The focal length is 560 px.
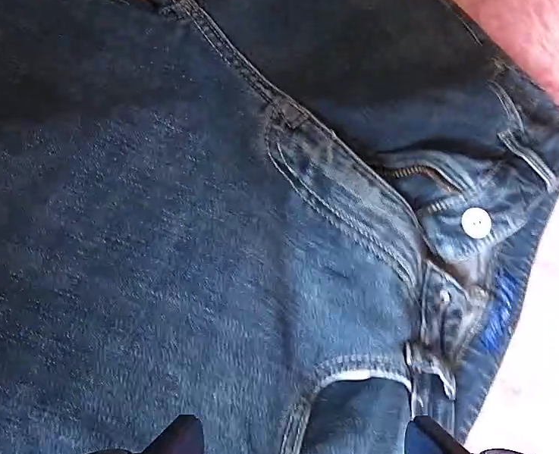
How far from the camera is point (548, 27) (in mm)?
536

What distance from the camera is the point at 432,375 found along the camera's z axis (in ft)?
0.987

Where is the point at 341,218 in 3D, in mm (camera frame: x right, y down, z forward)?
(32, -4, 290)

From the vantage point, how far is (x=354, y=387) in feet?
0.892

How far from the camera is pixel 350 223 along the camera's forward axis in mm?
292

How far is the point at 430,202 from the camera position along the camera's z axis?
1.037ft

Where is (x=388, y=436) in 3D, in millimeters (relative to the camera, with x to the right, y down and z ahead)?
(56, 106, 273)

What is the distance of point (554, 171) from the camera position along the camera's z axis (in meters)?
0.359

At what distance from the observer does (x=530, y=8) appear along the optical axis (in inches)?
20.86

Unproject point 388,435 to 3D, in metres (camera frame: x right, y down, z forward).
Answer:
(0.056, 0.105, 0.273)

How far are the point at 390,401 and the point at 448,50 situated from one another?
23.3cm

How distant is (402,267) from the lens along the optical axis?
0.300 m

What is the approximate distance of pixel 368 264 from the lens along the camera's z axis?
0.291 meters
